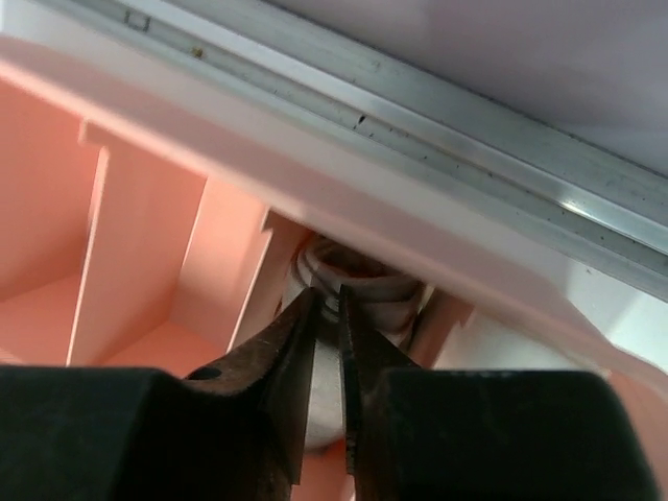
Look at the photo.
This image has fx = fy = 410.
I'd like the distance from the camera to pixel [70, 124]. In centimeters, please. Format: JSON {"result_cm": 18.1}
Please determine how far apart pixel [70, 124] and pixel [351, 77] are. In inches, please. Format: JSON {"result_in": 5.1}
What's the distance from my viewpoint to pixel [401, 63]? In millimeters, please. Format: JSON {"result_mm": 194}
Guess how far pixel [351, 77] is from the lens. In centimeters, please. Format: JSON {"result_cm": 19.4}
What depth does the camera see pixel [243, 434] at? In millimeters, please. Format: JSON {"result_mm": 54}
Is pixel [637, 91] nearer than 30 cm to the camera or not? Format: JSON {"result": true}
